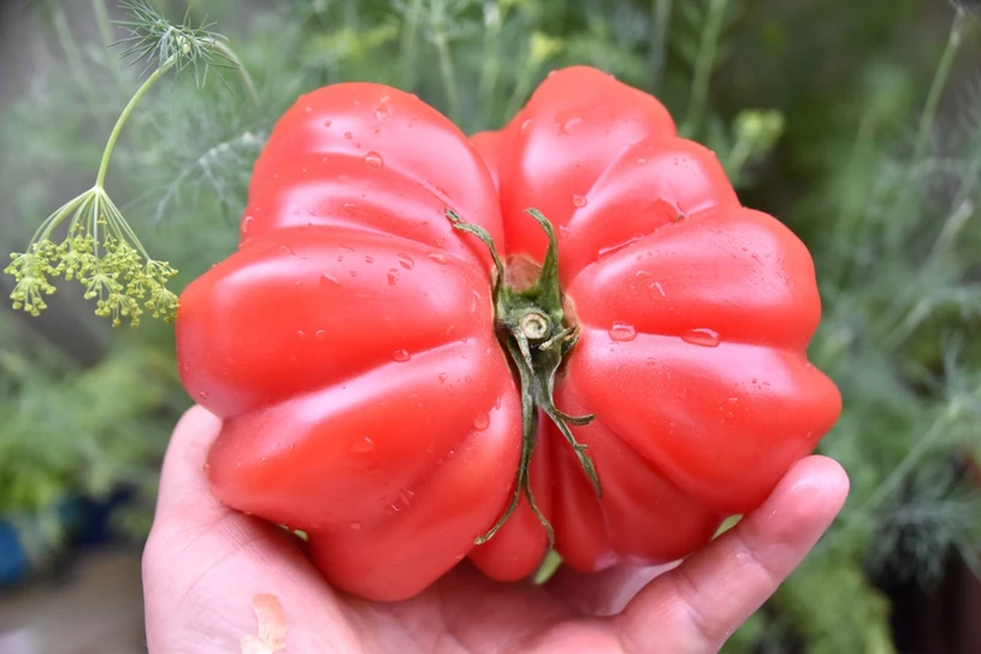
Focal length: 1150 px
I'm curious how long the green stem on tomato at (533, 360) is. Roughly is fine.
approx. 7cm
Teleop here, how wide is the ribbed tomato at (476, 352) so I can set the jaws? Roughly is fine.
approx. 12cm
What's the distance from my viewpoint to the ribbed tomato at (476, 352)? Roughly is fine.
approx. 22cm
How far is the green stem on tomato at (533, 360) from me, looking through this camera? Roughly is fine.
approx. 23cm
